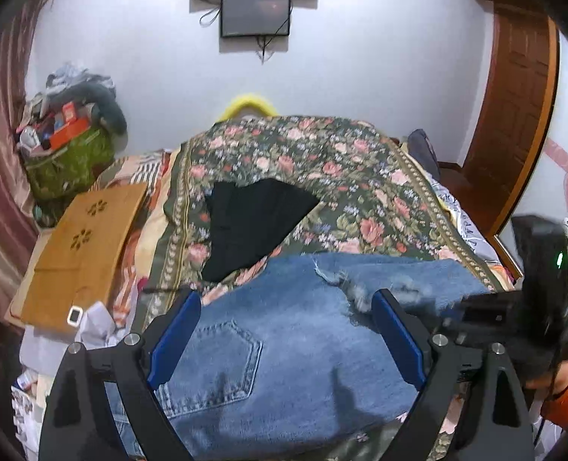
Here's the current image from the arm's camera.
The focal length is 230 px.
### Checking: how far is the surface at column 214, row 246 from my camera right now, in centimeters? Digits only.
44.5

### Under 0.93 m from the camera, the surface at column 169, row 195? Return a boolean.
True

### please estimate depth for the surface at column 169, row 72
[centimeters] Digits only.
103.9

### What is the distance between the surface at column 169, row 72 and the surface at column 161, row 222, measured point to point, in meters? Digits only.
1.182

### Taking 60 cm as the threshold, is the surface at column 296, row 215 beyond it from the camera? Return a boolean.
False

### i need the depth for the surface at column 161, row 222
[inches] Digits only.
18.7

